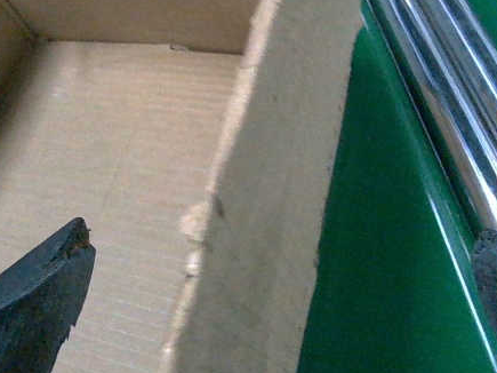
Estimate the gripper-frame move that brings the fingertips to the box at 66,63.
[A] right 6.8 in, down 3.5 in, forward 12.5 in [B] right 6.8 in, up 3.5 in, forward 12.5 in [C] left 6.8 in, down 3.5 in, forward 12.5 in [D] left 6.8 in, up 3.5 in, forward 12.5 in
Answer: [C] left 6.8 in, down 3.5 in, forward 12.5 in
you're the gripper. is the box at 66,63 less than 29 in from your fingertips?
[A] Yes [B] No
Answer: [A] Yes
